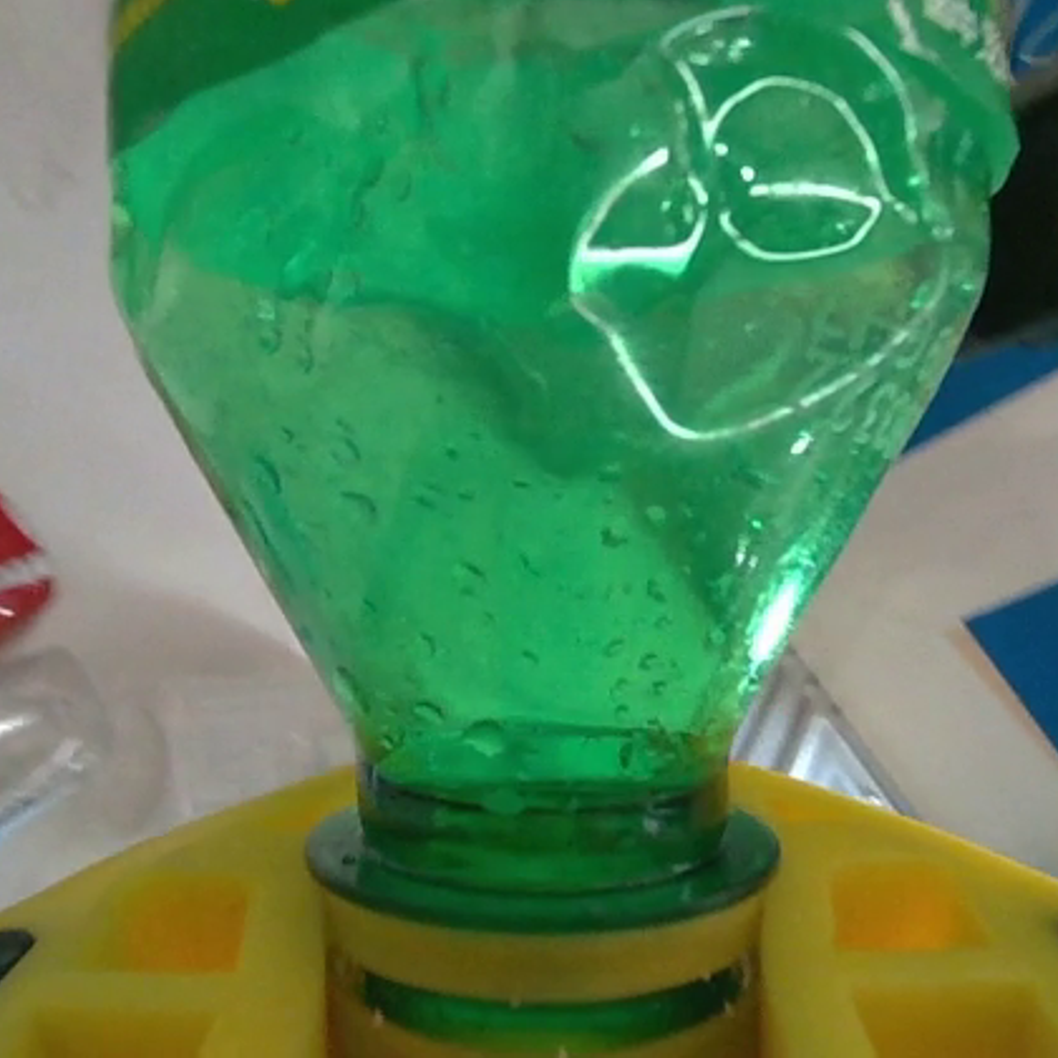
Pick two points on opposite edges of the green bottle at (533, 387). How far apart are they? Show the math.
Actual span ~ 5.9 cm
Edge pixels: (159, 387), (933, 387)
Span in the image = 933 - 159 = 774 px
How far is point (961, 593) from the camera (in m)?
0.687
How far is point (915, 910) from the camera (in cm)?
6.7
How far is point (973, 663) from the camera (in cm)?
70.4
